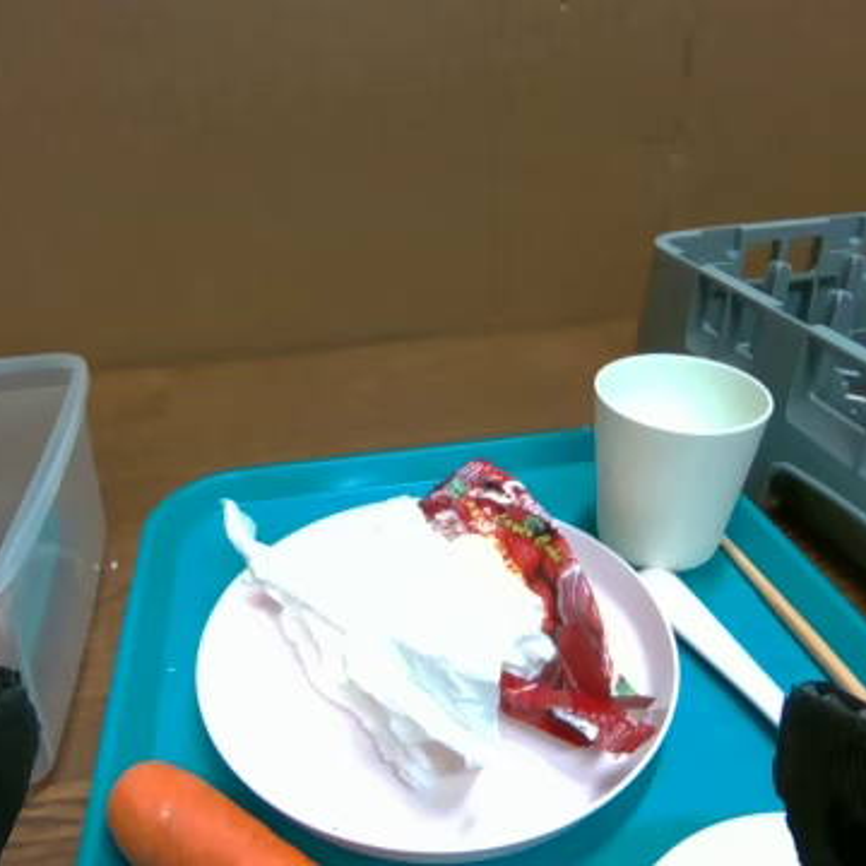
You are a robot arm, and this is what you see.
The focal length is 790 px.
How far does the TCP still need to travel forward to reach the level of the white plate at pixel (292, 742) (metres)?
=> 0.138 m
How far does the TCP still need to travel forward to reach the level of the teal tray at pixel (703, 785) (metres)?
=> 0.119 m
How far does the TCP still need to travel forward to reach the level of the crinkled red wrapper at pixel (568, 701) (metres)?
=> 0.134 m
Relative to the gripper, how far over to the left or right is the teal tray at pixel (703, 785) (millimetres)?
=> 104 mm right
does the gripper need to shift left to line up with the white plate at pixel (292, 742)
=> Yes
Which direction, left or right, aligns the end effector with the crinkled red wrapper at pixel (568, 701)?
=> Right
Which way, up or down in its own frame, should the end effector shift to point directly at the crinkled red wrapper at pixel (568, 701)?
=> Down
